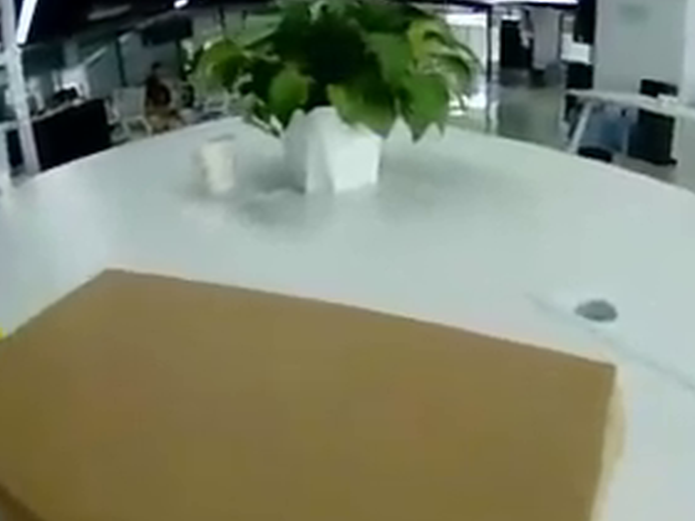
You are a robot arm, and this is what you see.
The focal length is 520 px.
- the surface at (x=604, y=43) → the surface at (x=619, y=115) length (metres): 1.52
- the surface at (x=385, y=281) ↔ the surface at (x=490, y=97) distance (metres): 5.99
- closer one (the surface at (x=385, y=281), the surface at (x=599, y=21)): surface at (x=385, y=281)
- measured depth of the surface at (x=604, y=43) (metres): 4.82
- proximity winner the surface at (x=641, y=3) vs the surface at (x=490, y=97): surface at (x=641, y=3)
